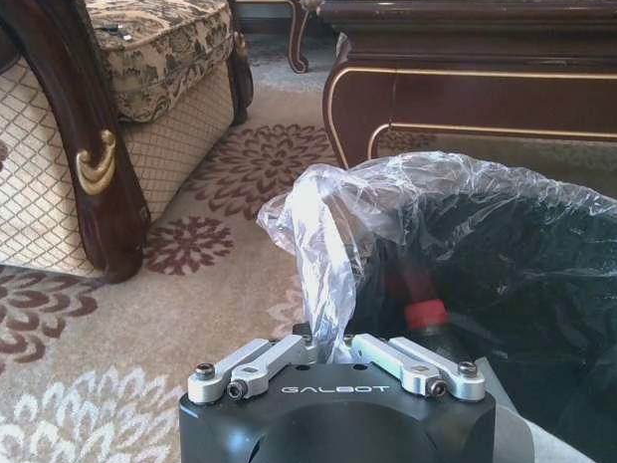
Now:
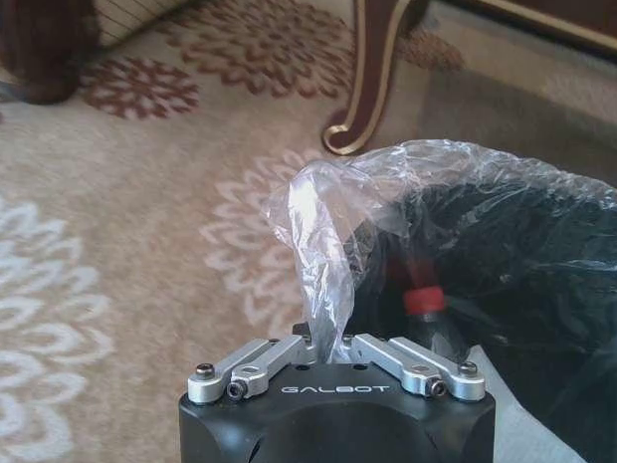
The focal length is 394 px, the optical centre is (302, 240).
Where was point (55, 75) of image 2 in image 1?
[128, 259]
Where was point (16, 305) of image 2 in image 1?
[152, 453]
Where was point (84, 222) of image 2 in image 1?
[179, 371]
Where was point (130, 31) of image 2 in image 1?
[168, 202]
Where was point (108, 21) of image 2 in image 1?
[154, 204]
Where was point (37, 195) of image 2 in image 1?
[140, 359]
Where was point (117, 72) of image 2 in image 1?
[166, 236]
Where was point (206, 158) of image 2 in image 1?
[253, 289]
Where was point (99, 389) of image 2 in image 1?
out of view
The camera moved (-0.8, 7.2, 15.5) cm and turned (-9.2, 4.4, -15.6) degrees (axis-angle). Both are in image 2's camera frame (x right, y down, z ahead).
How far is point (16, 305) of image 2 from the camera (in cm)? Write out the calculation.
Match in image 1: (152, 453)
Lens distortion: small
Corrected for the turn = (152, 453) rotated by (9.2, -4.4, 15.6) degrees = (84, 334)
Shift in x = 84 - 16 = 68 px
Pixels from centre = 84 - 302 = -218 px
Depth = (focal length * move right - pixels from centre * move ahead) / shift = (394 * (-0.8) - (-218) * 15.5) / 68 = (-315.2 - (-3379)) / 68 = 3063.8 / 68 = 45.1 cm
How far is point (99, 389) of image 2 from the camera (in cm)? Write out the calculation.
Match in image 1: out of view, so can't triangulate
Estimated depth ≈ 40.7 cm
